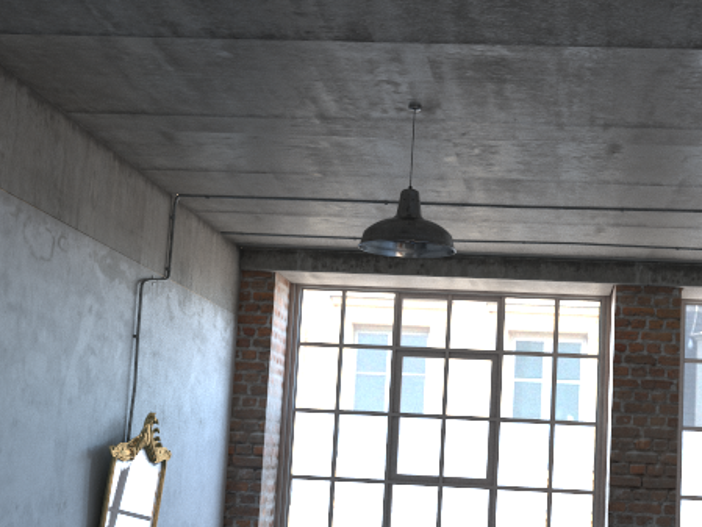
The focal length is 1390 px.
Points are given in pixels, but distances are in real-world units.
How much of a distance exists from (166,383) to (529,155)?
335 cm

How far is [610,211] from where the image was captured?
9.54m

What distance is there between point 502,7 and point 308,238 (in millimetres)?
7258

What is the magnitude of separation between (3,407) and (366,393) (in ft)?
19.0

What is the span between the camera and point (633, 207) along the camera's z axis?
9327 millimetres

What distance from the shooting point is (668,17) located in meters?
4.19

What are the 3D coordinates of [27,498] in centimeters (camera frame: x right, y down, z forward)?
(-170, 124, 742)

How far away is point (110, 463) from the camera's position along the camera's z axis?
8.47 metres

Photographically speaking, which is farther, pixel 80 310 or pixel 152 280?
pixel 152 280

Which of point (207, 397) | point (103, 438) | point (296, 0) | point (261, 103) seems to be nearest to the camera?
point (296, 0)

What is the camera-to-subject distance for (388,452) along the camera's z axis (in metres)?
12.4

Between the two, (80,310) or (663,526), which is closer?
(80,310)

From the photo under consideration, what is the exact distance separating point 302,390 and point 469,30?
844 cm

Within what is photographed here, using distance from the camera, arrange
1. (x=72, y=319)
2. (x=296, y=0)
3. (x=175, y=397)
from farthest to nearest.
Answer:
1. (x=175, y=397)
2. (x=72, y=319)
3. (x=296, y=0)

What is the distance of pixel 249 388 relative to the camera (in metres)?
11.9

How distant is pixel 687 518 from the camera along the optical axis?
1195cm

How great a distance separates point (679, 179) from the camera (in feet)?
27.6

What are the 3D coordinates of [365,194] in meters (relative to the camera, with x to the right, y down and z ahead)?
(0.10, -0.47, 9.49)

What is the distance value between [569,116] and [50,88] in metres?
2.70

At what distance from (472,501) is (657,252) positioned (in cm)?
287

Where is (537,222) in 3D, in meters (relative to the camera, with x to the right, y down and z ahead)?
(1.36, -0.30, 10.10)

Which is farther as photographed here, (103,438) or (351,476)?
(351,476)

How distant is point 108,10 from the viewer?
4.49m
